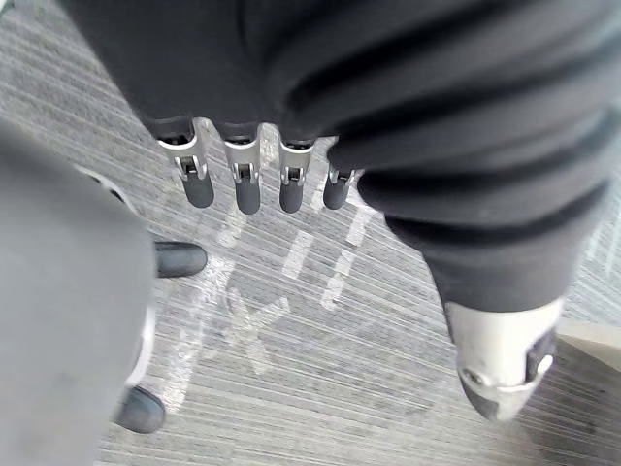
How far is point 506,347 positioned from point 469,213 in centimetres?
5.2

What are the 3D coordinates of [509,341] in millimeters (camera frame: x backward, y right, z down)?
(-83, 54, 28)

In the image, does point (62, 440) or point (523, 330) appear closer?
point (62, 440)

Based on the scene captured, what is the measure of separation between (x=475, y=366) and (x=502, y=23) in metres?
0.09

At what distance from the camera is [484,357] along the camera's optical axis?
0.09m

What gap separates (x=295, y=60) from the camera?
0.161 feet

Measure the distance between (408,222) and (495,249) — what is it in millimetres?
18

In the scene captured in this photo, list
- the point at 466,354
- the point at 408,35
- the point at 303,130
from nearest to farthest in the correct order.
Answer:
the point at 408,35 → the point at 303,130 → the point at 466,354

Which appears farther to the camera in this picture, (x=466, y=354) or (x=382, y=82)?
(x=466, y=354)

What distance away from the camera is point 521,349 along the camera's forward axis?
3.38 inches

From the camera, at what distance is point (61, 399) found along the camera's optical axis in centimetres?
4.2

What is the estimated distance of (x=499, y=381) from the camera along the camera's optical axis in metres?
0.10

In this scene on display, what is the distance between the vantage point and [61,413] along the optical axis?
0.04 m

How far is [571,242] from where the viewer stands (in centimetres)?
6.0

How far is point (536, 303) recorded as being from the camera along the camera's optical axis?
0.07 m

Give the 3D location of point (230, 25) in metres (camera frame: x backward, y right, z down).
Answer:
(-0.046, -0.014, -0.033)

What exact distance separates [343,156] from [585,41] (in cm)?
4.1

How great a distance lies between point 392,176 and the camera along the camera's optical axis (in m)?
0.06

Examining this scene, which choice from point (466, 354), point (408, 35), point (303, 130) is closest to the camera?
point (408, 35)

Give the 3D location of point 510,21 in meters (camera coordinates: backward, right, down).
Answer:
(-0.037, 0.024, -0.028)

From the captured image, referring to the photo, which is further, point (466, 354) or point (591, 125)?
point (466, 354)

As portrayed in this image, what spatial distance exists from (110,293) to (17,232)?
17mm
